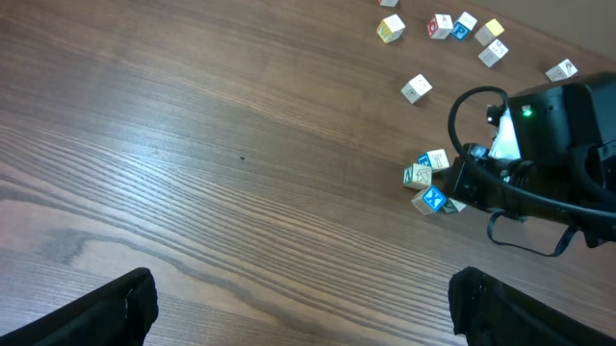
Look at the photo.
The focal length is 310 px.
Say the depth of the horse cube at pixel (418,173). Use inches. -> The depth is 17.9 in.
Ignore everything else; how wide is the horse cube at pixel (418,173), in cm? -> It's about 3.9 cm across.
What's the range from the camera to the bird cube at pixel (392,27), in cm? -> The depth is 52.2 cm.
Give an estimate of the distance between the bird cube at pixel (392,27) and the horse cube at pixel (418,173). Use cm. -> About 25.5 cm, straight-line.
